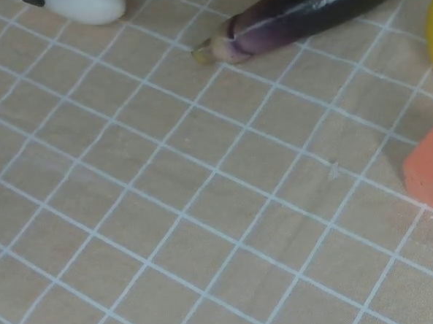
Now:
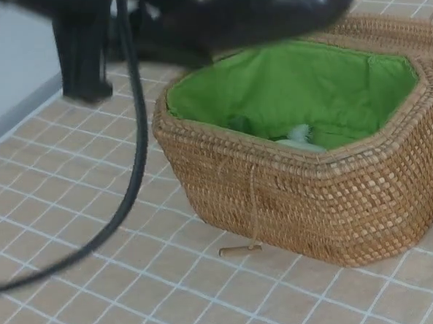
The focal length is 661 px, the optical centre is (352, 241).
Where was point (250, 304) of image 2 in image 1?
[170, 30]
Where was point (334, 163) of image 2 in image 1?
out of view
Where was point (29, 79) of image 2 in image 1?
out of view
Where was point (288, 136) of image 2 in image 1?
out of view
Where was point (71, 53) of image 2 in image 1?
moved
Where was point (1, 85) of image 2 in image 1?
out of view
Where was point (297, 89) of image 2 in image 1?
out of view
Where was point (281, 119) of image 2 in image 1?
out of view
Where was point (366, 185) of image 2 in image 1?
out of view
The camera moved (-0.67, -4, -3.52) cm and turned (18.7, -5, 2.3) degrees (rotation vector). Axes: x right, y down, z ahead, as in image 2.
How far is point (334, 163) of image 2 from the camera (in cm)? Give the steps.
Match in image 1: out of view, so can't triangulate
Estimated depth: about 51.0 cm
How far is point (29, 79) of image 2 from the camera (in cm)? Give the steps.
Match in image 1: out of view, so can't triangulate
Estimated depth: about 106.4 cm
